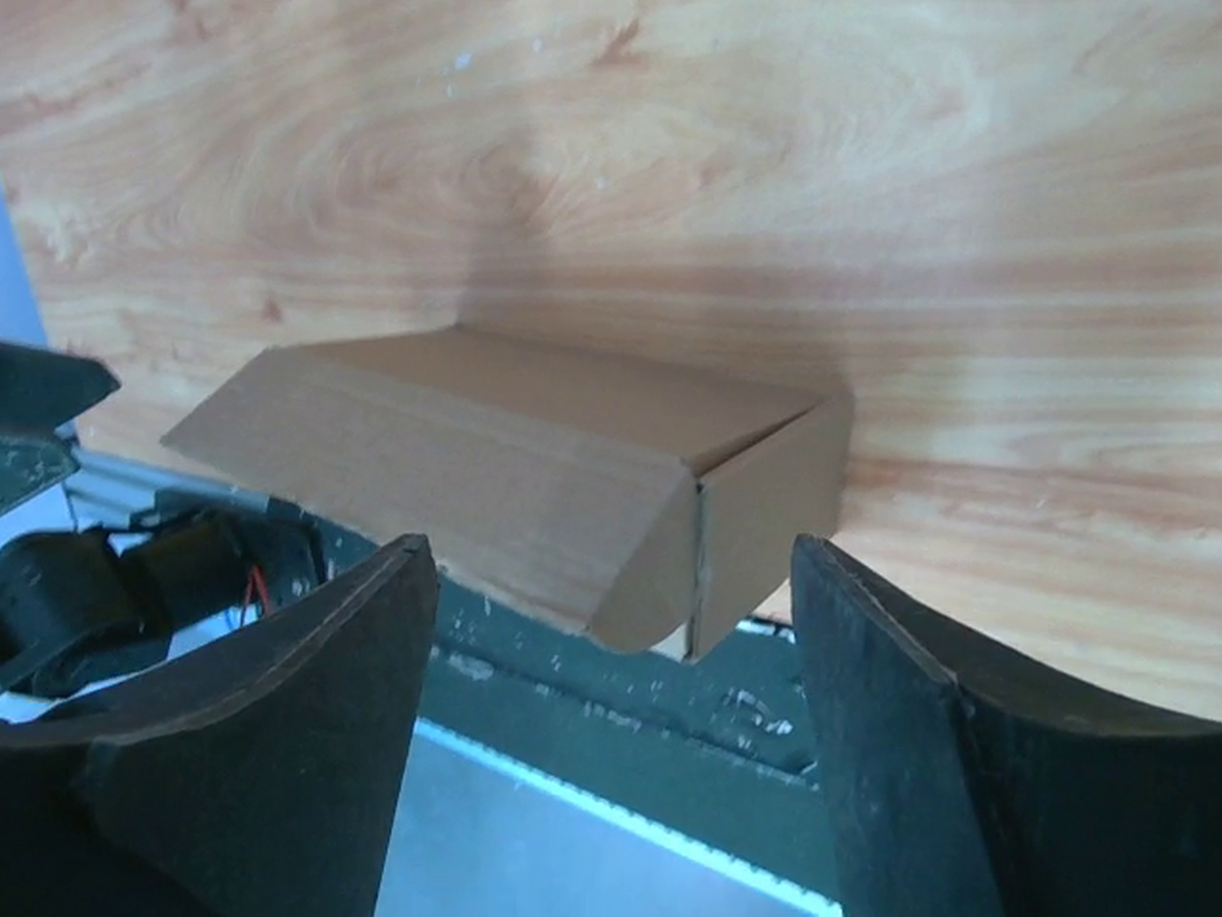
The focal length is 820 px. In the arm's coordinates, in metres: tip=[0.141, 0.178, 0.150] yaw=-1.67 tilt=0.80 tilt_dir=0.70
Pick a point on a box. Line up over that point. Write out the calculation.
Box: pixel (611, 482)
Spot straight below the gripper: (869, 382)
Error right in the picture ≈ -0.024 m
Error up in the picture ≈ -0.006 m
Picture right, in the arm's axes = (cos(yaw), sin(yaw)) = (cos(-1.67), sin(-1.67)) = (-0.099, -0.995)
Picture up, in the arm's axes = (-sin(yaw), cos(yaw)) = (0.995, -0.099)
Move = error right * picture right + error up * picture up = -0.024 * (-0.099, -0.995) + (-0.006) * (0.995, -0.099) = (-0.004, 0.024) m
Goal = tip + move = (0.141, 0.178) + (-0.004, 0.024) = (0.137, 0.202) m
Length of the move = sqrt((-0.004)^2 + 0.024^2) = 0.024 m
Already lined up (within 0.02 m)? 0.024 >= 0.02, so no
